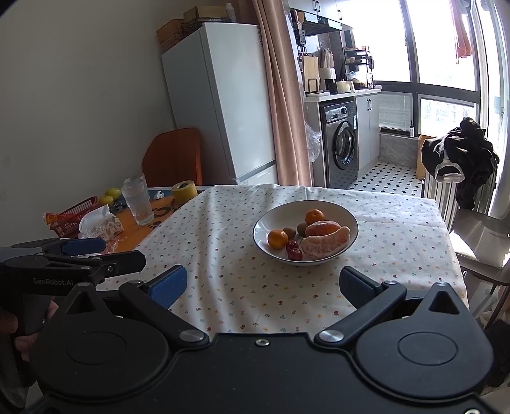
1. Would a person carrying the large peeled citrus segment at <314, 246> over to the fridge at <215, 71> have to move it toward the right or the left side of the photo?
left
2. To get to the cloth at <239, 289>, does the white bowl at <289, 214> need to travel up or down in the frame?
down
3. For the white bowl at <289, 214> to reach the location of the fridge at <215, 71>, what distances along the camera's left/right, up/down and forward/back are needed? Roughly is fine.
left by 11 inches, then up by 27 inches, then forward by 19 inches
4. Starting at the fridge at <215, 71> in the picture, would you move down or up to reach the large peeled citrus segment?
down
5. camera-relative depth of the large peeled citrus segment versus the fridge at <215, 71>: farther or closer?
closer
